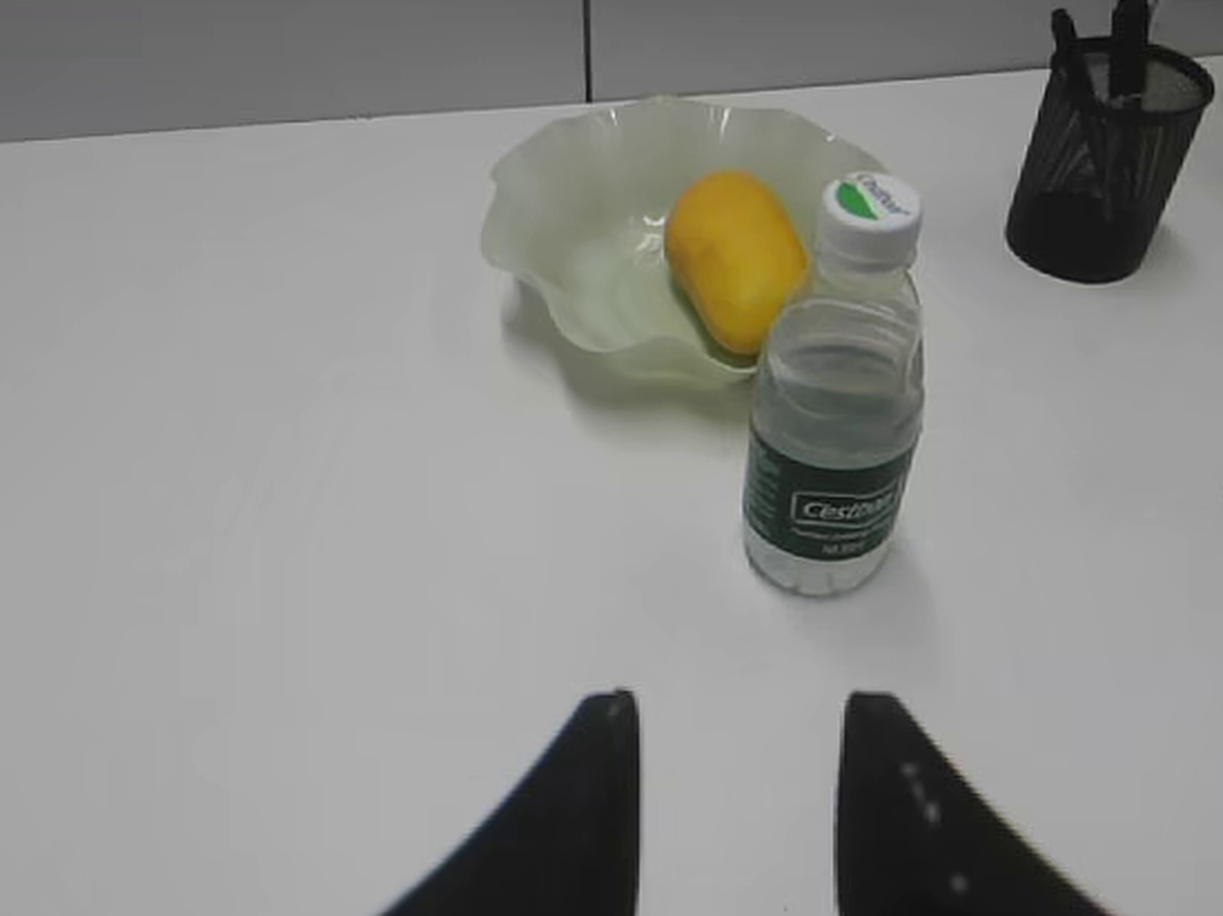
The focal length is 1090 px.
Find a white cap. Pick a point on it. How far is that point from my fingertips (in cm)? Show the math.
Where the fingertips would meet: at (737, 803), depth ≈ 12.0 cm
White cap: at (869, 223), depth ≈ 32.4 cm
Forward = object depth - fingertip depth = 32.4 - 12.0 = 20.4 cm
Right of the fingertips ≈ 4.4 cm
Down from the fingertips ≈ -11.1 cm
Distance = sqrt(forward^2 + right^2 + down^2) = sqrt(20.4^2 + 4.4^2 + (-11.1)^2) = 23.6 cm
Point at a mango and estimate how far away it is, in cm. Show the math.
Pixel: (736, 252)
Edge pixels: (686, 293), (791, 226)
Size in pixels = sqrt((791 - 686)^2 + (293 - 226)^2) = 125 px
True size ≈ 6.0 cm
Distance = focal length * true size / size in pixels = 1090 * 6.0 / 125 = 52.3 cm
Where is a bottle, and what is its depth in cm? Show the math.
Pixel: (838, 395)
Edge pixels: (758, 375), (922, 392)
Size in pixels = sqrt((922 - 758)^2 + (392 - 375)^2) = 165 px
True size ≈ 5.6 cm
Distance = focal length * true size / size in pixels = 1090 * 5.6 / 165 = 37.0 cm
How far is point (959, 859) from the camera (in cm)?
8.4
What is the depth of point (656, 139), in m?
0.588
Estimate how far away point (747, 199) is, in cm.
53.5
